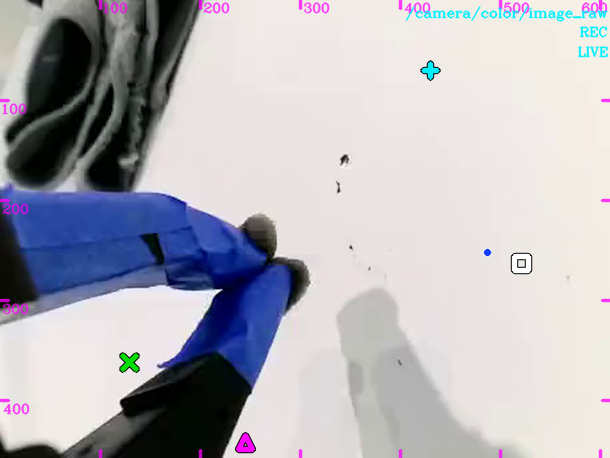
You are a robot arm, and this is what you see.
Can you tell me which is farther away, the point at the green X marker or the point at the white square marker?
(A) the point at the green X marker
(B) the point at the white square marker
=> A
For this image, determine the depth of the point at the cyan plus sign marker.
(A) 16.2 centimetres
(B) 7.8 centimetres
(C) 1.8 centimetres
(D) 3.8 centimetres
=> A
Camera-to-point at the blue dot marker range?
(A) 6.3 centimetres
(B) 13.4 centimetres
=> B
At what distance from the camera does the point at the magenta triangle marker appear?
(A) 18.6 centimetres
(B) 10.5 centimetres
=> A
